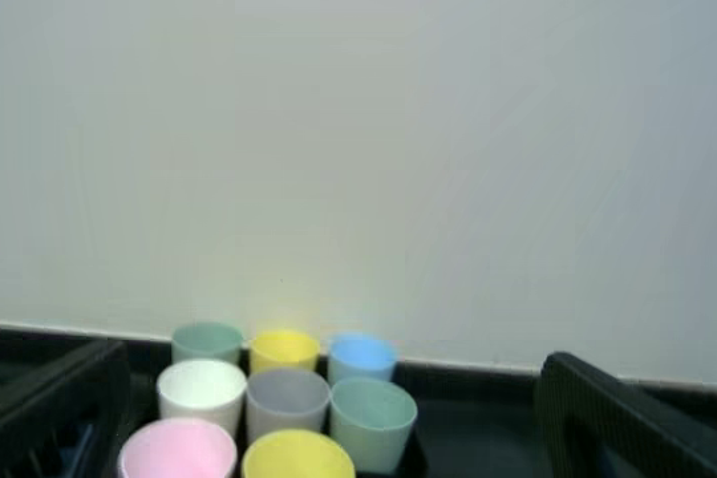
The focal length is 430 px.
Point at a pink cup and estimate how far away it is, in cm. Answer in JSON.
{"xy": [179, 446], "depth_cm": 32.2}
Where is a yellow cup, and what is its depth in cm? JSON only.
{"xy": [291, 453], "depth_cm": 34.2}
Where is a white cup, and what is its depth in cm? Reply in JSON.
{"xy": [201, 384], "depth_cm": 40.9}
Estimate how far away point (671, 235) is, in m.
0.522
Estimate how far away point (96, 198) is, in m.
0.508
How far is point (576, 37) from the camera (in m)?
0.476
